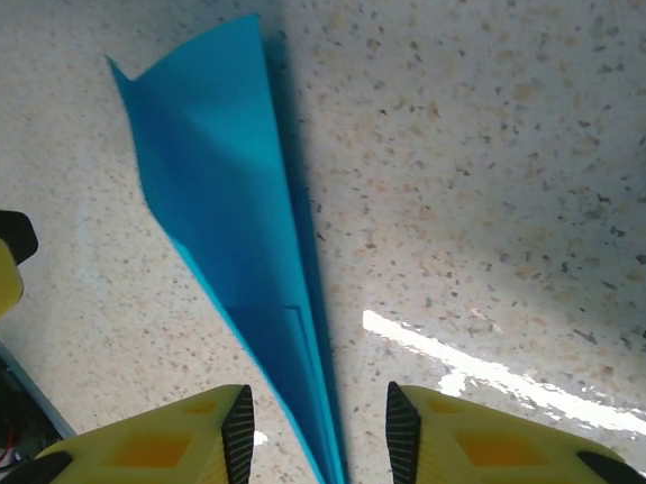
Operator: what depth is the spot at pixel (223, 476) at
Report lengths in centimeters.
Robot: Roughly 6.8 cm from the viewpoint.
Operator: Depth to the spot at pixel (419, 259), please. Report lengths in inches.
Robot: About 5.3 in from the camera.
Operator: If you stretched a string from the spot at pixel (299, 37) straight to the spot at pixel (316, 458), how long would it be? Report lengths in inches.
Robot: Approximately 6.1 in.
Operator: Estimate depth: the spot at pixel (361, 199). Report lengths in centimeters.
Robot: About 14.6 cm from the camera.
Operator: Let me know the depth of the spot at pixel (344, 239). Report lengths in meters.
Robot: Looks like 0.152 m.
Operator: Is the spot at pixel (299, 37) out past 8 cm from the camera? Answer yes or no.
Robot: yes
